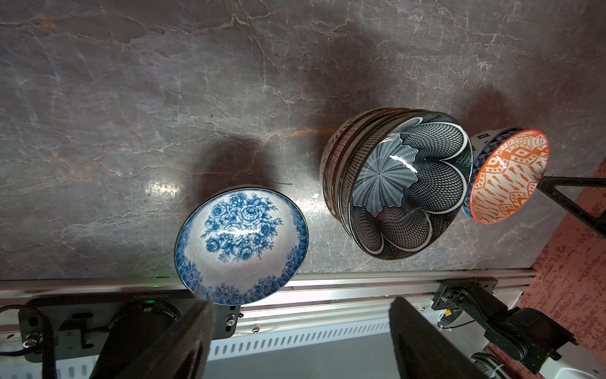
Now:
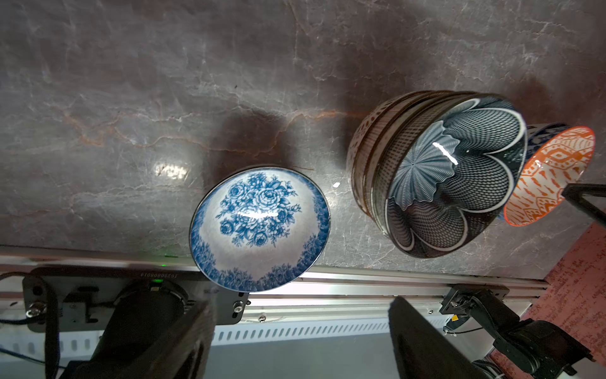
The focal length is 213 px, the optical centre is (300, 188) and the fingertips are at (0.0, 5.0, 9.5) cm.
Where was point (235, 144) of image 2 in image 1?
[215, 167]
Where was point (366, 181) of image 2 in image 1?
[334, 193]
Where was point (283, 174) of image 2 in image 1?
[261, 192]
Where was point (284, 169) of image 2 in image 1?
[259, 189]
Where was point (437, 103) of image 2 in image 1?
[387, 122]
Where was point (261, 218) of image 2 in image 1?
[246, 233]
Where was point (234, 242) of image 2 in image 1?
[221, 258]
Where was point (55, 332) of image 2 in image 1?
[51, 360]
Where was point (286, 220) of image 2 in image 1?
[270, 233]
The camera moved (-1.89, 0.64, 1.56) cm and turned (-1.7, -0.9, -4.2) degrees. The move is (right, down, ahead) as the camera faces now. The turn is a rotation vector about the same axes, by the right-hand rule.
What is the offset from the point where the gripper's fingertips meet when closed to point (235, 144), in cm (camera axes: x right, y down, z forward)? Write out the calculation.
In image 1: (215, 167)
Lens distortion: small
Corrected for the turn = (215, 167) rotated by (1.7, 0.9, 4.2) degrees = (221, 155)
Disparity in x = 221 − 235 = -14 px
Pixels from centre = 221 − 300 = -79 px
Depth = (focal length × move right − pixels from centre × move ahead) ÷ disparity = (213 × (-1.89) − (-79) × 1.56) ÷ (-14) = (-402.57 − (-123.24)) ÷ (-14) = -279.33 ÷ (-14) = 20.0 cm
Right of the camera ≈ -6.1 cm
Down from the camera ≈ -3.8 cm
Offset = (right, down, depth) − fingertips = (-6.1, -3.8, 20.0) − (0.0, 5.0, 9.5) = (-6.1, -8.8, 10.5) cm
Between the fingers? no
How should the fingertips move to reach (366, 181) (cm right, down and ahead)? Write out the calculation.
In image 1: (334, 193)
Lens distortion: small
Corrected for the turn = (334, 193) rotated by (1.7, 0.9, 4.2) degrees = (337, 189)
Disparity in x = 337 − 366 = -29 px
Pixels from centre = 337 − 300 = 37 px
Depth = (focal length × move right − pixels from centre × move ahead) ÷ disparity = (213 × (-1.89) − 37 × 1.56) ÷ (-29) = (-402.57 − 57.72) ÷ (-29) = -460.29 ÷ (-29) = 15.9 cm
Right of the camera = (x − centre x) × depth ÷ focal length = (366 − 300) × 15.9 ÷ 213 = 4.9 cm
Down from the camera = (y − centre y) × depth ÷ focal length = (181 − 188) × 15.9 ÷ 213 = -0.5 cm
Offset = (right, down, depth) − fingertips = (4.9, -0.5, 15.9) − (0.0, 5.0, 9.5) = (4.9, -5.5, 6.4) cm
Between the fingers? no
